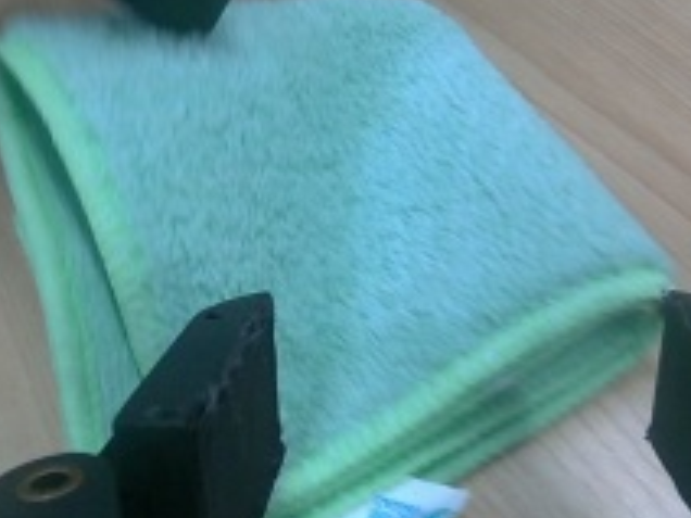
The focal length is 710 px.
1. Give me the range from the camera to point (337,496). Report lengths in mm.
121 millimetres
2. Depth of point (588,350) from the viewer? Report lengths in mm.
130 millimetres
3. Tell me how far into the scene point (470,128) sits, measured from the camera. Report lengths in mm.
173 millimetres
